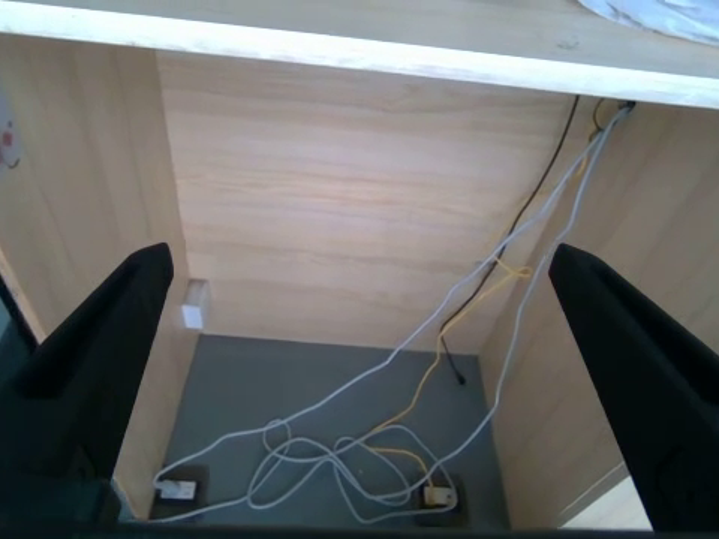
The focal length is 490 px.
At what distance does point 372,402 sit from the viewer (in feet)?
4.009

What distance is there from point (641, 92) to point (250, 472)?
1.028 metres

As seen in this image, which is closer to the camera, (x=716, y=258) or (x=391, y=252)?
(x=716, y=258)

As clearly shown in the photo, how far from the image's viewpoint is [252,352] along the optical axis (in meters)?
1.268

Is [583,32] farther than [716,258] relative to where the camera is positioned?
No

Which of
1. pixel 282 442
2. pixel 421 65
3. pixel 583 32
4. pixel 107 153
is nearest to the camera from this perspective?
pixel 421 65

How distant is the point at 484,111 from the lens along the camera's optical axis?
884mm

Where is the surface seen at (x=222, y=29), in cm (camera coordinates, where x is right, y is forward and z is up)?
(-7.3, 27.3, 12.8)

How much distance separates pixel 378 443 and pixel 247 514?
12.59 inches

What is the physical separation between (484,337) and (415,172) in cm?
52.8

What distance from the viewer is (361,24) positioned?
29.9cm

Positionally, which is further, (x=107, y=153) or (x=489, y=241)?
(x=489, y=241)

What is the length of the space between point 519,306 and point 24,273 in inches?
37.37

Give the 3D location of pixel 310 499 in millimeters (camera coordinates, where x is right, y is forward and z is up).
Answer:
(-101, 1064, -489)

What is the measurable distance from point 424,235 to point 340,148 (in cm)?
26.8

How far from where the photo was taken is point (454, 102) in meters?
0.872

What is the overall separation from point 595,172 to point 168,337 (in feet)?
2.801

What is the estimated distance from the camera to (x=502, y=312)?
1.218 meters

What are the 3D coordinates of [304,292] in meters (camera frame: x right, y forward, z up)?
(-0.124, 1.182, -0.058)

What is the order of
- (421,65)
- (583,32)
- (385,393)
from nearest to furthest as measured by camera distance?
(421,65) < (583,32) < (385,393)

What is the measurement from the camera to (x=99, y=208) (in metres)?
0.620

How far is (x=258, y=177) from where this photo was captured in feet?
3.154

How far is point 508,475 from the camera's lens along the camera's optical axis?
1.121 meters
